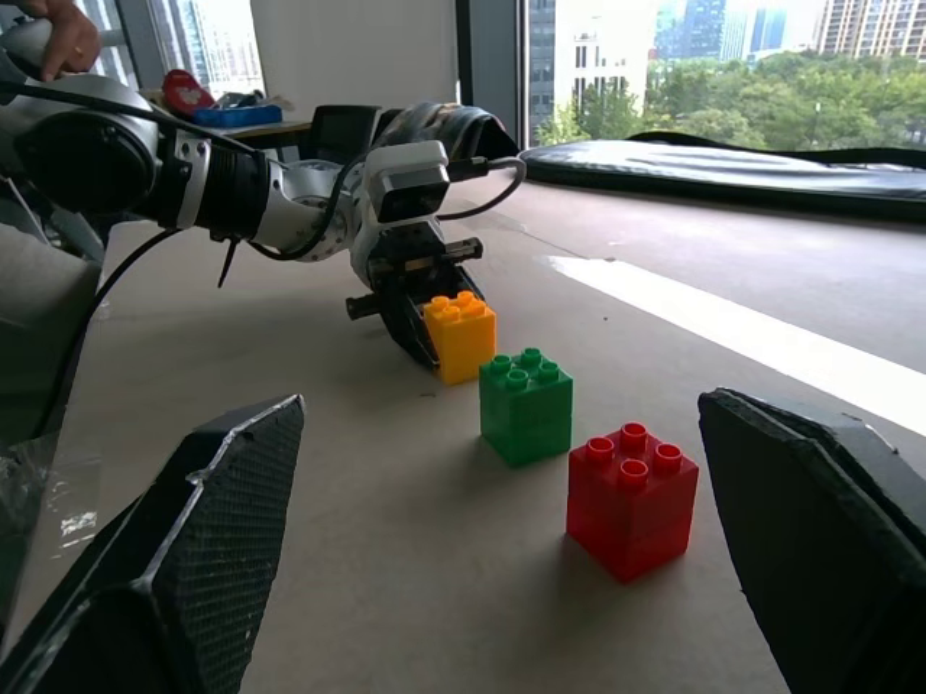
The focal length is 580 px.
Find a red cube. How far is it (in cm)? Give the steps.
Position in the image: (633, 499)
Edge pixels: (628, 582), (635, 423)
Size in pixels = sqrt((635 - 628)^2 + (582 - 423)^2) = 159 px
Real size: about 5.3 cm
Distance = focal length * real size / size in pixels = 580 * 5.3 / 159 = 19.3 cm
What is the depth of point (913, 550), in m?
0.058
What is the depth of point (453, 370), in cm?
31.1
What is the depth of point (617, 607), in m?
0.181
